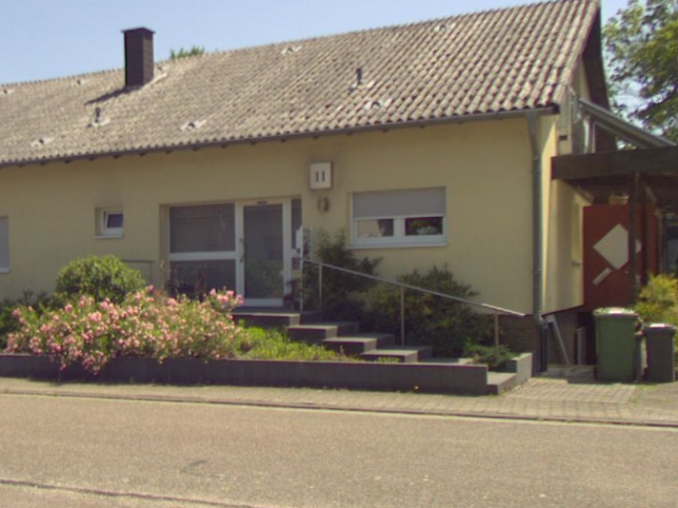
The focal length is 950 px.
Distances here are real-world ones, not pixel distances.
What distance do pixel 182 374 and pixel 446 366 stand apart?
4024mm

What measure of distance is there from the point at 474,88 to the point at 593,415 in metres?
7.11

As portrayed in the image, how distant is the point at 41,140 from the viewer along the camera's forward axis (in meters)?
20.9

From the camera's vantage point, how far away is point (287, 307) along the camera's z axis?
17527 mm

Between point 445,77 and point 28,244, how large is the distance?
29.6 feet

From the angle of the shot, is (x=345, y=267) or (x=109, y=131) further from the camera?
(x=109, y=131)

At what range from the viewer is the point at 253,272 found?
59.8 ft

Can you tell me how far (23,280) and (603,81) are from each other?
13635mm

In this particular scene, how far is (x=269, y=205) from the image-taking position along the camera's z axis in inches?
702

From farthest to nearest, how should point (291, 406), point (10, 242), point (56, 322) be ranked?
point (10, 242) → point (56, 322) → point (291, 406)

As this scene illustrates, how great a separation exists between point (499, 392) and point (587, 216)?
9.86 m

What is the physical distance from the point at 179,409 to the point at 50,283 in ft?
26.2

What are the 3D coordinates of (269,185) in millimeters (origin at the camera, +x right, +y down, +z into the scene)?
(-1300, -1235, 17798)

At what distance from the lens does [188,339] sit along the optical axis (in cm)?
1408

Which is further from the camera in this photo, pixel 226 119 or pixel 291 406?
pixel 226 119

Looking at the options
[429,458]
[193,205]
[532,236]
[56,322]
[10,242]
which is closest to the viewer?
[429,458]

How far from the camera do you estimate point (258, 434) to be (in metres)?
10.5

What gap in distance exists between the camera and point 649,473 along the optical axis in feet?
28.7

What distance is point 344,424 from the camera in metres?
11.6

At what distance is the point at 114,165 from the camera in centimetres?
1801

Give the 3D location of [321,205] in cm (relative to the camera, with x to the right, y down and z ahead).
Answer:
(-35, -86, 1751)

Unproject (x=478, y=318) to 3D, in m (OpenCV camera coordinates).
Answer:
(2.18, 1.03, 16.60)
